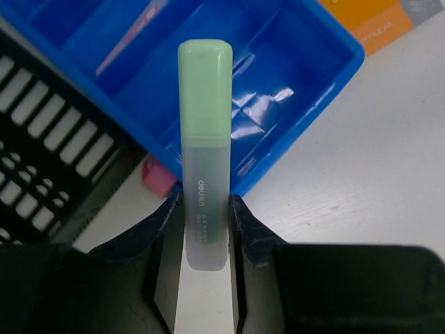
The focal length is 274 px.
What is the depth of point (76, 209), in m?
0.319
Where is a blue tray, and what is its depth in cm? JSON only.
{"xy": [327, 83], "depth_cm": 26.3}
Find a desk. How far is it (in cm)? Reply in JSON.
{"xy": [361, 175], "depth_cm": 33.3}
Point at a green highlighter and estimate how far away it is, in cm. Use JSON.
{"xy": [203, 139], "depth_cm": 12.5}
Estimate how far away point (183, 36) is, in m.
0.319
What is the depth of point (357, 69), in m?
0.248
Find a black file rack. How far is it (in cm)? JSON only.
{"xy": [48, 154], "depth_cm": 32.0}
